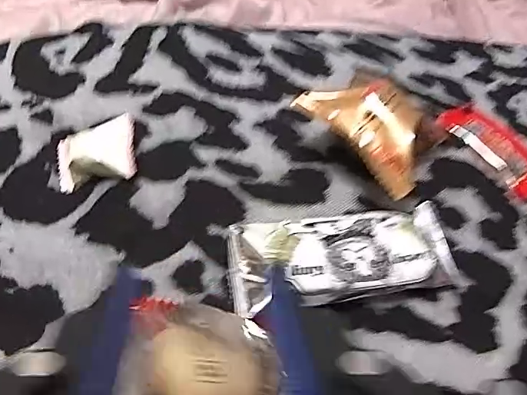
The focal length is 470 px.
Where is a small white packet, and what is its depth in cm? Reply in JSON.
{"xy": [100, 154], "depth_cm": 21.0}
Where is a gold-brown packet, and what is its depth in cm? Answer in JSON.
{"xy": [372, 131], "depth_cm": 20.2}
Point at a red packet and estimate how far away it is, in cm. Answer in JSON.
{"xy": [495, 154], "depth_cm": 22.2}
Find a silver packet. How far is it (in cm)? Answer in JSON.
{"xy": [349, 261], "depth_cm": 16.9}
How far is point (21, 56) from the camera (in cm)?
28.6
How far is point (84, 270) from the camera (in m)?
0.175
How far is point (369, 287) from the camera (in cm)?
16.3
